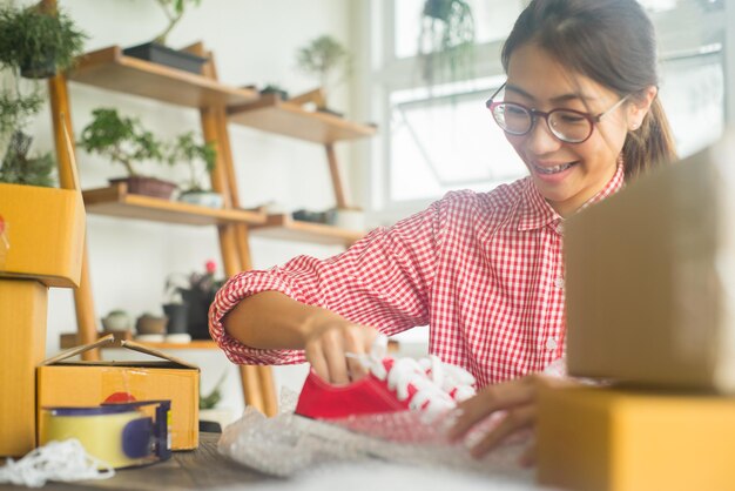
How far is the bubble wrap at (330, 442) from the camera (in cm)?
78.5
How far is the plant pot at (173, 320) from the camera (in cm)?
316.0
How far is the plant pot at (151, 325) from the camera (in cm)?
303.1
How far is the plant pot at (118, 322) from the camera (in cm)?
300.6
